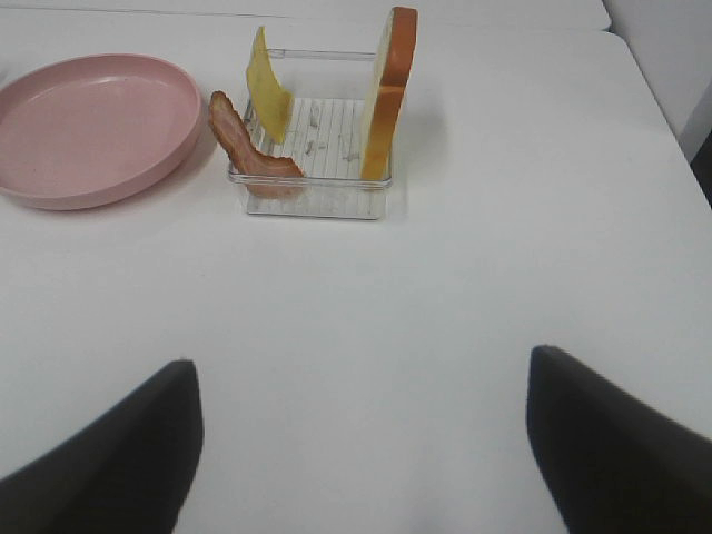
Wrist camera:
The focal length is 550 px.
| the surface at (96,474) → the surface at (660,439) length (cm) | 7.9 |
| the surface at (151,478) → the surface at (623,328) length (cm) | 38.9 |
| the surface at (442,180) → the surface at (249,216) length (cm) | 17.5 |
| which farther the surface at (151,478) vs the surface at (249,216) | surface at (249,216) |
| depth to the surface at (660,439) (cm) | 8.1 |
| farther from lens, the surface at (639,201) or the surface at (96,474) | surface at (639,201) |
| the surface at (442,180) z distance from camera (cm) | 50.6 |
